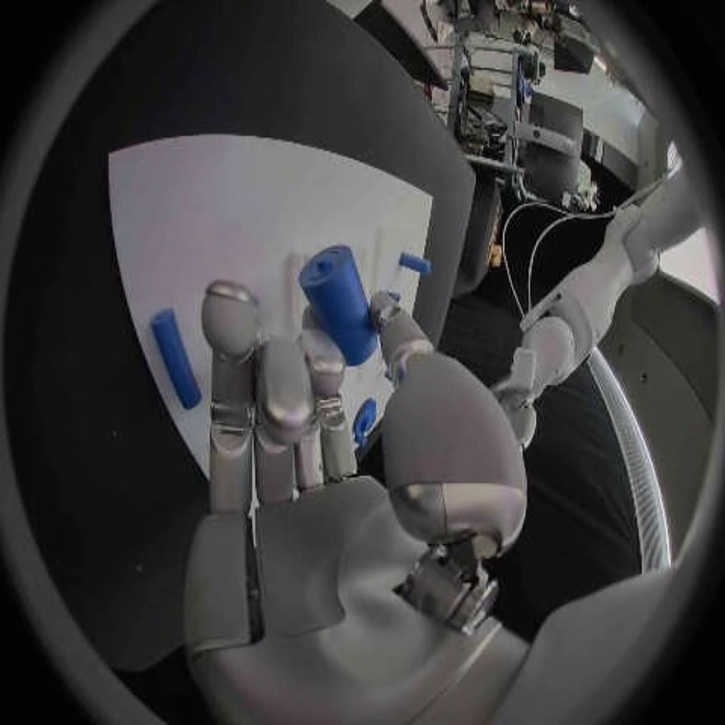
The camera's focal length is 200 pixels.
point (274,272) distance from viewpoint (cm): 13.5
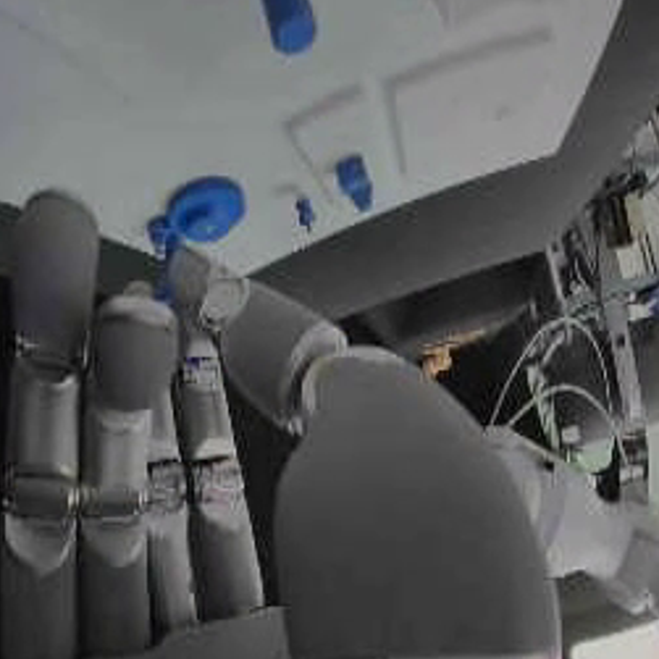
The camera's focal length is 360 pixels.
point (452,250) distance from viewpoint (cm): 56.8
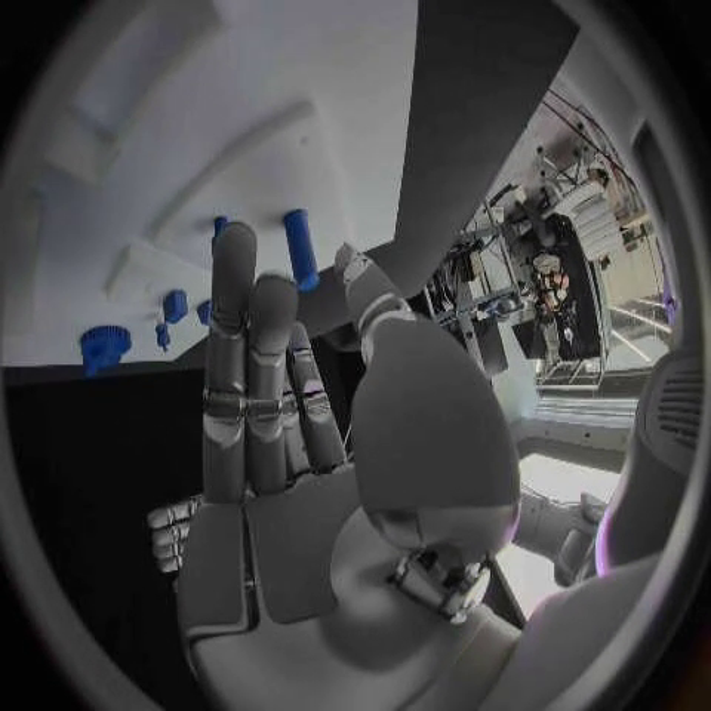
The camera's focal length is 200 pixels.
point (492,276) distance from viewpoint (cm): 258.7
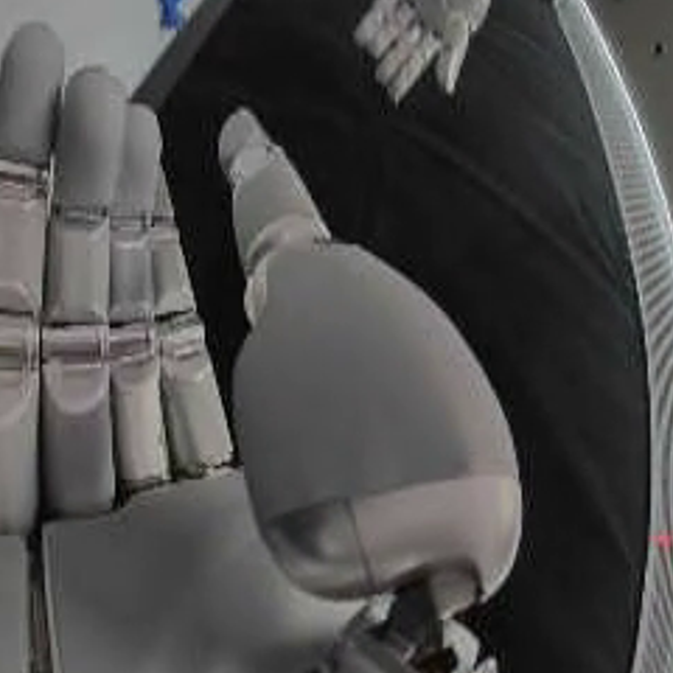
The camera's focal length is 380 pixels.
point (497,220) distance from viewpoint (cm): 117.5
